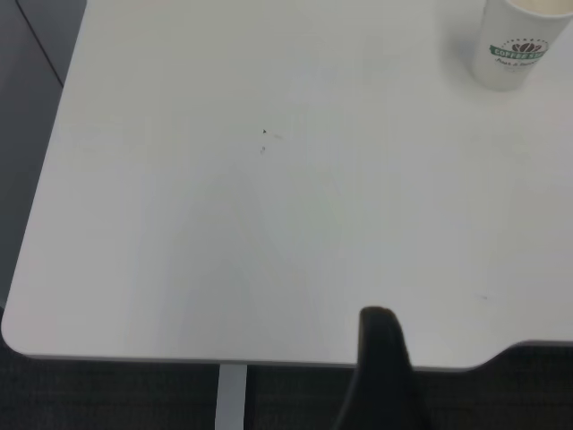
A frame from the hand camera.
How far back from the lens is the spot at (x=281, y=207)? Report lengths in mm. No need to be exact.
524 millimetres

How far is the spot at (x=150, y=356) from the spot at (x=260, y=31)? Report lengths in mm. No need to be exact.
376 millimetres

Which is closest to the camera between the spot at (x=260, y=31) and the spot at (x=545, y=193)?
The spot at (x=545, y=193)

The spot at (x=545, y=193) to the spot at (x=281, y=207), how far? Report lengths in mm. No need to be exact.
255 millimetres

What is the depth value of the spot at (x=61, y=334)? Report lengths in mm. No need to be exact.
471 millimetres

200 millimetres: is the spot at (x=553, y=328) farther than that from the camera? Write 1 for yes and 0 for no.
1

